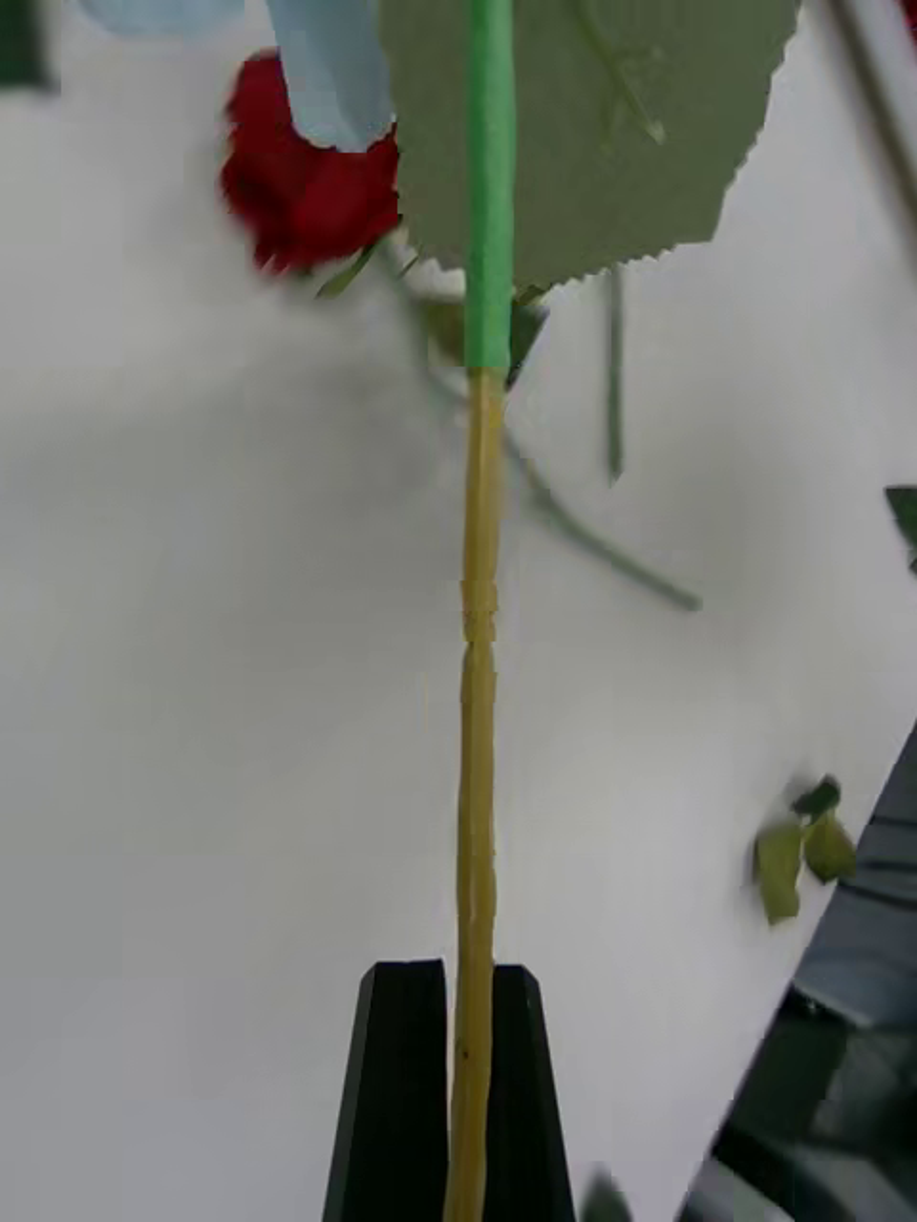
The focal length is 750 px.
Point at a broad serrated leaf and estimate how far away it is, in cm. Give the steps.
Pixel: (826, 846)
Edges: (814, 822), (841, 877)
Apparent span = √((841 − 814)² + (877 − 822)²) = 61 px
Physical span ≈ 3.6 cm
Depth = focal length × physical span ÷ apparent span = 750 × 3.6 ÷ 61 = 44.3 cm
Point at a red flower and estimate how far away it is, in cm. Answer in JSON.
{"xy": [295, 201], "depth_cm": 26.3}
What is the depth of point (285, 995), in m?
0.269
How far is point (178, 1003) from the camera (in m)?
0.249
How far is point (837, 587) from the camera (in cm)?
51.1
